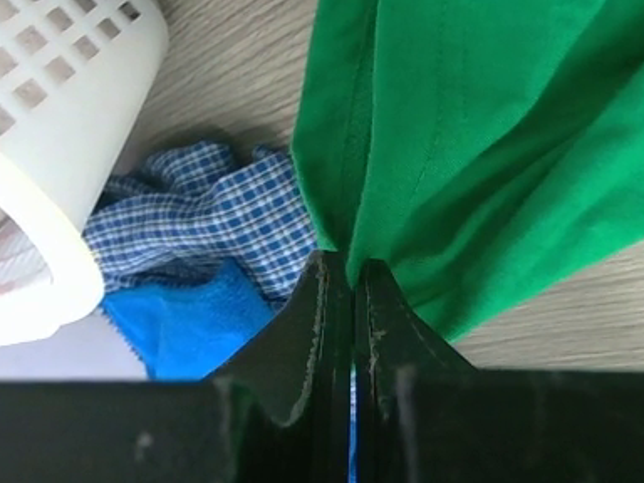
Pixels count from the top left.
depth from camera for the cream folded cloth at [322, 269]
cream folded cloth not visible
Find a blue checked cloth and give the pixel.
[203, 218]
